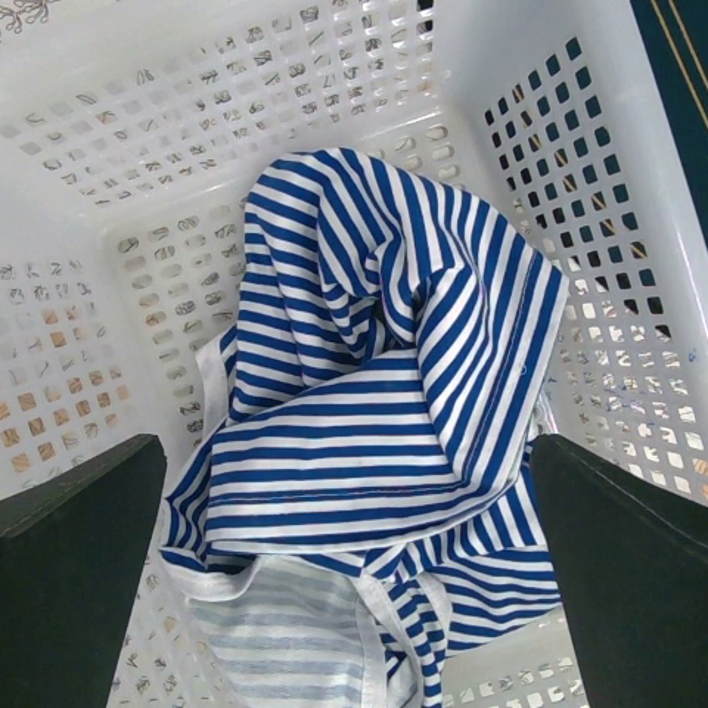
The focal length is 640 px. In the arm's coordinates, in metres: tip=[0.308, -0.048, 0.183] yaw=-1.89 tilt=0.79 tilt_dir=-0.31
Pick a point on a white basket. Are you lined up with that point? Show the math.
White basket: at (55, 180)
Spot straight below the gripper: (356, 381)
Gap right in the picture ≈ -0.128 m
Gap up in the picture ≈ 0.083 m
Picture right, in the arm's axes = (cos(yaw), sin(yaw)) = (cos(-1.89), sin(-1.89)) = (-0.314, -0.949)
Picture up, in the arm's axes = (-sin(yaw), cos(yaw)) = (0.949, -0.314)
Move = gap right · picture right + gap up · picture up = -0.128 · (-0.314, -0.949) + 0.083 · (0.949, -0.314) = (0.119, 0.095) m
Target = tip + move = (0.308, -0.048) + (0.119, 0.095) = (0.427, 0.047) m
Length of the move = √(0.119² + 0.095²) = 0.152 m
Lined up (within 0.02 m)? 0.152 ≥ 0.02, so no
